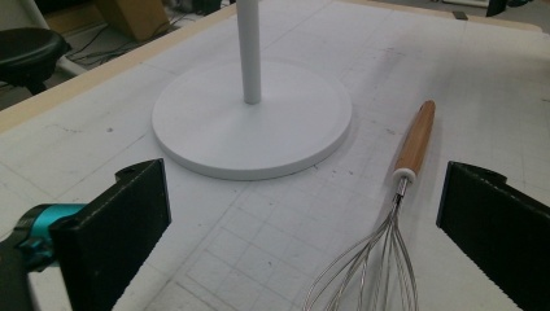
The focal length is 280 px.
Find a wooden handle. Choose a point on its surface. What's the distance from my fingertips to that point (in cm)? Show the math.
Where the fingertips would meet: pixel (299, 174), depth ~ 11.4 cm
Wooden handle: pixel (415, 145), depth ~ 23.1 cm
Ahead = object depth - fingertip depth = 23.1 - 11.4 = 11.7 cm
Right of the fingertips ~ 10.6 cm
Down from the fingertips ~ -1.6 cm
Distance = sqrt(ahead**2 + right**2 + down**2) = sqrt(11.7**2 + 10.6**2 + (-1.6)**2) = 15.9 cm
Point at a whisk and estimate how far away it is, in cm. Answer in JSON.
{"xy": [394, 255], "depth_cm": 18.6}
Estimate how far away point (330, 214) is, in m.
0.210
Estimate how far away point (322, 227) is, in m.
0.203
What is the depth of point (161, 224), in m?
0.090
